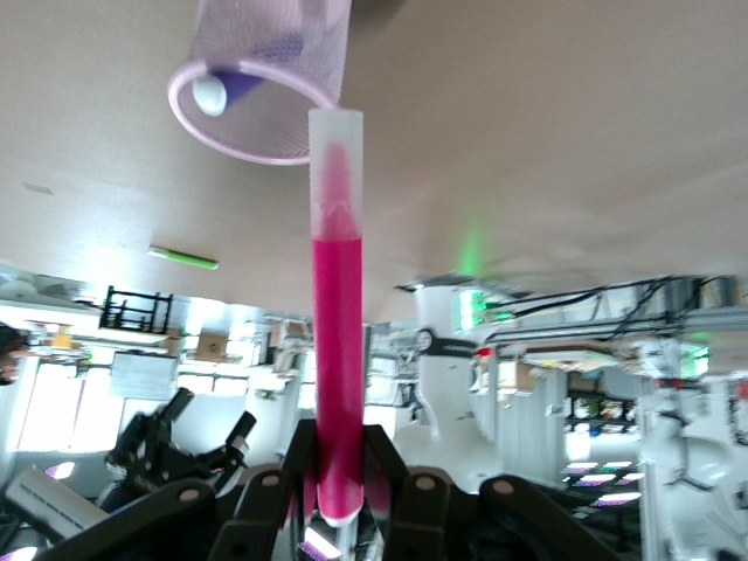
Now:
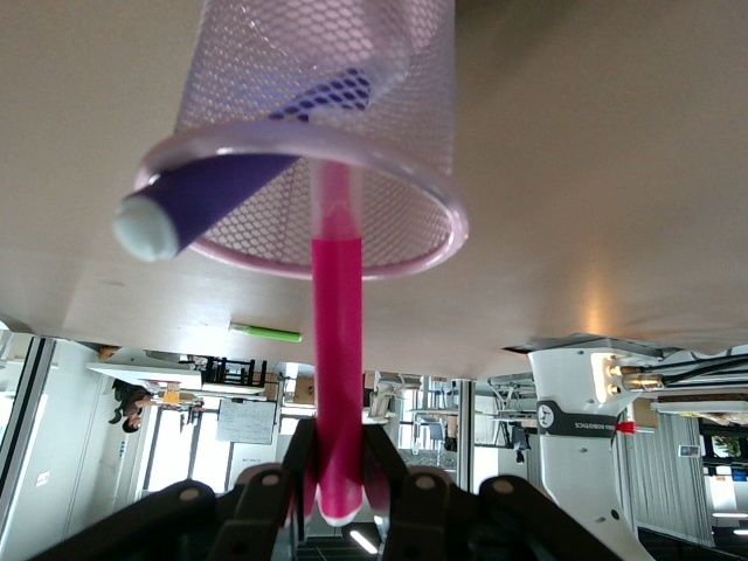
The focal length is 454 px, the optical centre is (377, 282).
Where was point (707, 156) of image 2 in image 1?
[515, 119]
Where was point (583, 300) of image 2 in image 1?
[459, 236]
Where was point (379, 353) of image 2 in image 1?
[285, 288]
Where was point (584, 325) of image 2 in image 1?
[459, 263]
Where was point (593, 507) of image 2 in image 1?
[455, 413]
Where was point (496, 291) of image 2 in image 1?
[387, 223]
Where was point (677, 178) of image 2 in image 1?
[500, 133]
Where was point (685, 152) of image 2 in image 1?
[501, 115]
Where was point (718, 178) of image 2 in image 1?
[524, 136]
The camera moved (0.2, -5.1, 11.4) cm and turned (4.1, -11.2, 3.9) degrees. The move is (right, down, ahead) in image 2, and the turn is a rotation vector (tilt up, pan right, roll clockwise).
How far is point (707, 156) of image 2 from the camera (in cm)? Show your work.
Same point in image 1: (515, 119)
Lens distortion: small
Without the rotation = (515, 119) rotated by (-4.1, 11.2, -3.9) degrees = (603, 131)
Shift in x = 603 - 707 = -104 px
Pixels from centre = 603 - 377 = 226 px
Depth = (focal length * move right - pixels from centre * move ahead) / shift = (454 * 0.2 - 226 * 11.4) / (-104) = (90.8 - 2576.4) / (-104) = -2485.6 / (-104) = 23.9 cm
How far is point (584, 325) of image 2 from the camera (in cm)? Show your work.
Same point in image 1: (459, 263)
Lens distortion: small
Without the rotation = (459, 263) rotated by (-4.1, 11.2, -3.9) degrees = (555, 286)
Shift in y = 286 - 325 = -39 px
Pixels from centre = 286 - 282 = 4 px
Depth = (focal length * move down - pixels from centre * move ahead) / shift = (454 * (-5.1) - 4 * 11.4) / (-39) = (-2315.4 - 45.6) / (-39) = -2361 / (-39) = 60.5 cm
